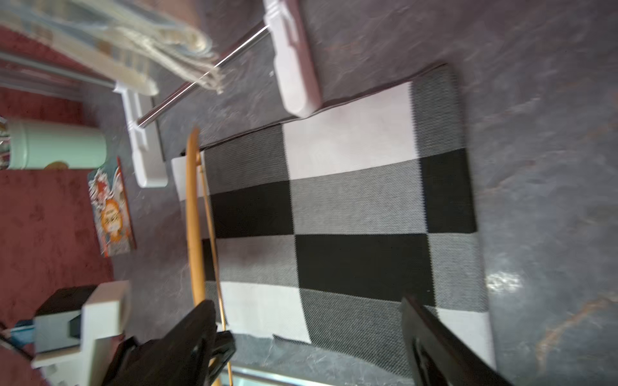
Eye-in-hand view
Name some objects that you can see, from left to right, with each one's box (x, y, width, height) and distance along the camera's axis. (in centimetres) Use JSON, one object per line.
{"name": "white drying rack", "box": [0, 0, 321, 188], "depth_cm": 24.6}
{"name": "black white checkered cloth", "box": [204, 66, 290, 310], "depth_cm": 28.3}

